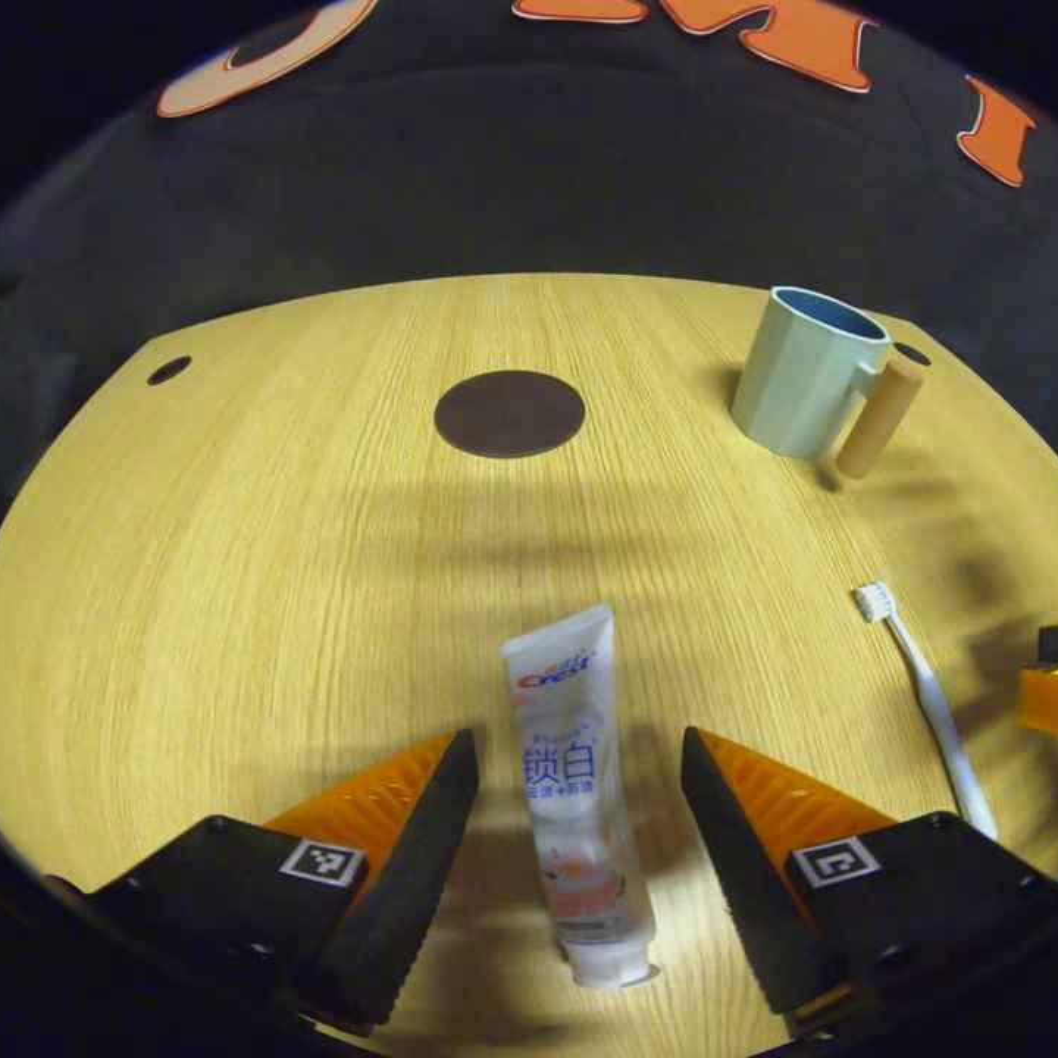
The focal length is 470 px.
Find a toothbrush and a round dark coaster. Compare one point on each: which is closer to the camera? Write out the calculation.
Toothbrush: pixel (922, 698), depth ≈ 17.6 cm
Round dark coaster: pixel (509, 413), depth ≈ 28.4 cm
Depths: 17.6 < 28.4
Answer: toothbrush
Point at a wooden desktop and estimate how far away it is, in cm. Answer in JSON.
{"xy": [257, 559], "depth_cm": 20.0}
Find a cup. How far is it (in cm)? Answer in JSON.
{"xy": [808, 371], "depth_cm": 23.3}
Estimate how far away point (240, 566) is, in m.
0.20
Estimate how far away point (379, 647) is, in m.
0.18
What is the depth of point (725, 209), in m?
0.40
